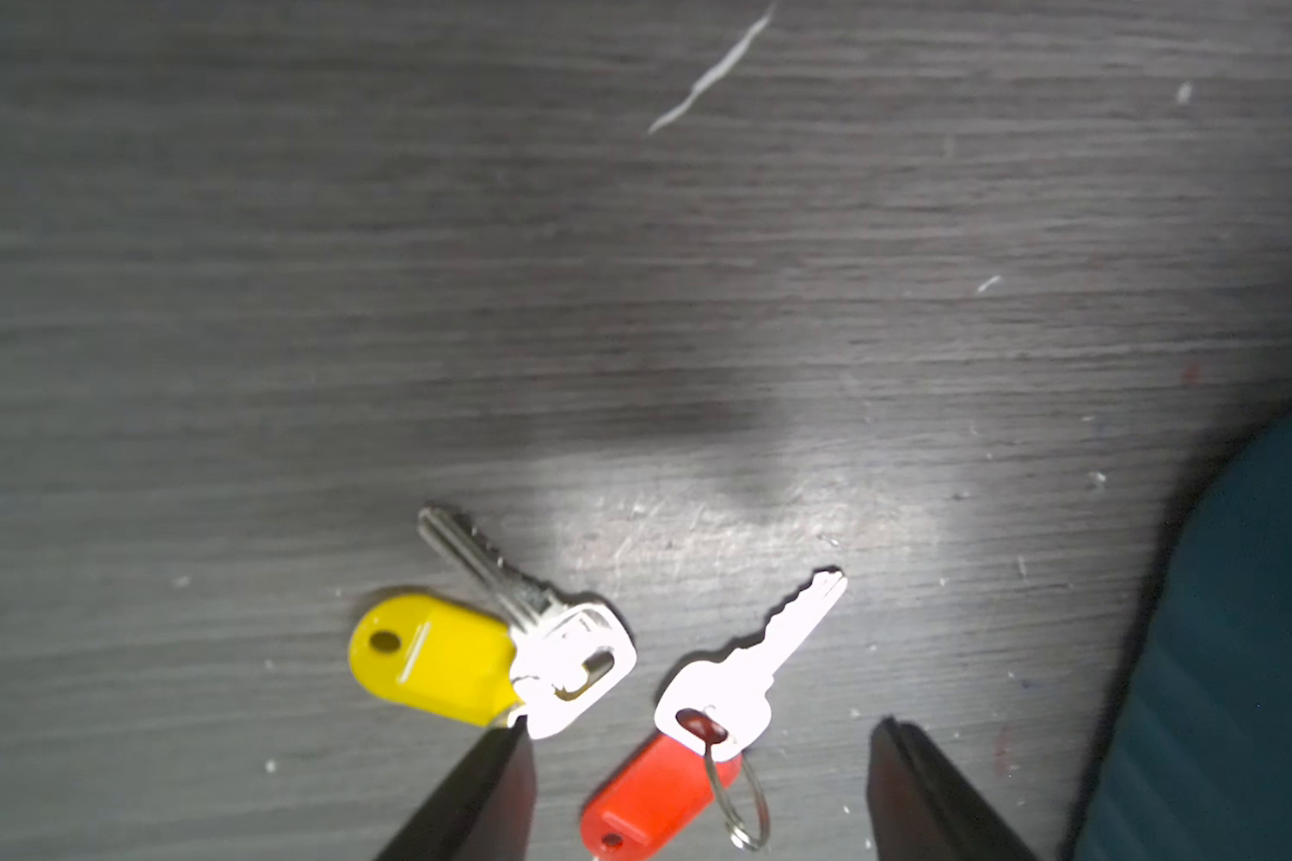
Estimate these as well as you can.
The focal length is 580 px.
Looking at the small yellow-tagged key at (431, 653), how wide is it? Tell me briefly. 1.2 in wide.
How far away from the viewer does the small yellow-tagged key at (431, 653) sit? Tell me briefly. The small yellow-tagged key at (431, 653) sits about 4.6 in away.
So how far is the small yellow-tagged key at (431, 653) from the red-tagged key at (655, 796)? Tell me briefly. Just about 2.6 in.
